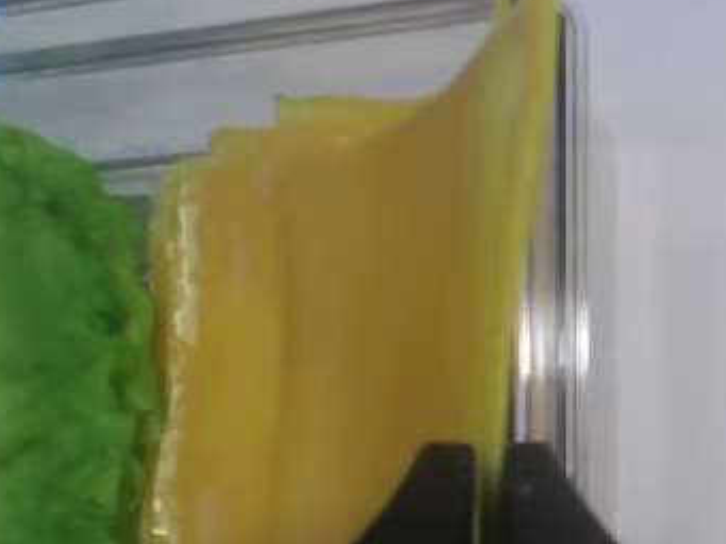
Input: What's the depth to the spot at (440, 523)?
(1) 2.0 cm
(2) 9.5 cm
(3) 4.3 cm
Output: 2
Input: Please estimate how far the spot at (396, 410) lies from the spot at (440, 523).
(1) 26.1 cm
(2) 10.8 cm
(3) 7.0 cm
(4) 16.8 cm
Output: 3
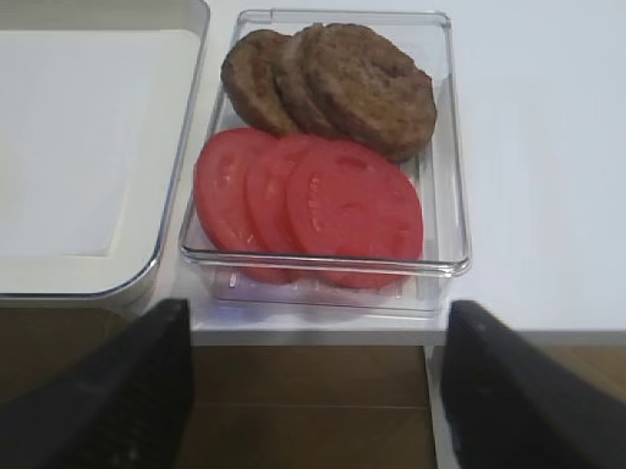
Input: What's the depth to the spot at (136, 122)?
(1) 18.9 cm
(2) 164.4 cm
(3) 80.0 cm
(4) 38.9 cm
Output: 4
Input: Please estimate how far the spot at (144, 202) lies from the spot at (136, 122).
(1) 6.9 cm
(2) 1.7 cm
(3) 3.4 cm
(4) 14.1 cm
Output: 1
